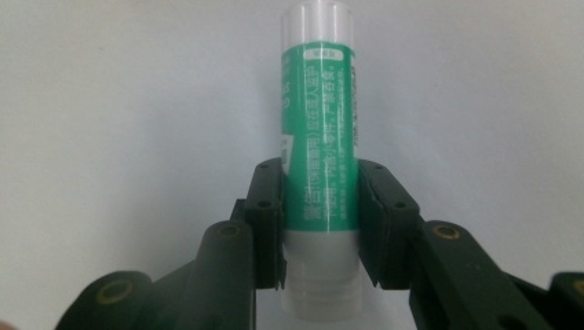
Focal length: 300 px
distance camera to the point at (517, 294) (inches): 2.0
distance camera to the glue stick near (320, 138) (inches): 3.2
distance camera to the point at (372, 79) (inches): 5.7
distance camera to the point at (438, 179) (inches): 5.3
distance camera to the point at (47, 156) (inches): 5.6
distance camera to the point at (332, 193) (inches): 3.3
